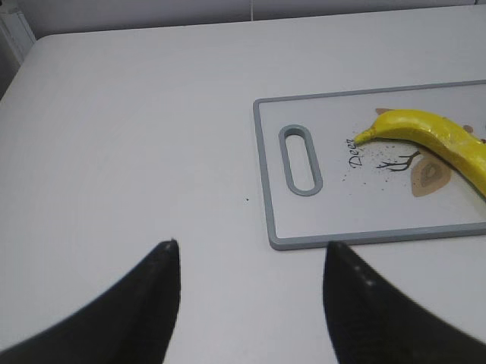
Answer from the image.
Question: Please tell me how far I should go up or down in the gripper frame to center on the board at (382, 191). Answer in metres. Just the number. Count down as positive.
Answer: 0.091

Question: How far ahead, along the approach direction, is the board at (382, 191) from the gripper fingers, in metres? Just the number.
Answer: 0.271

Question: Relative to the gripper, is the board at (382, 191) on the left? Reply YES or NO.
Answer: NO

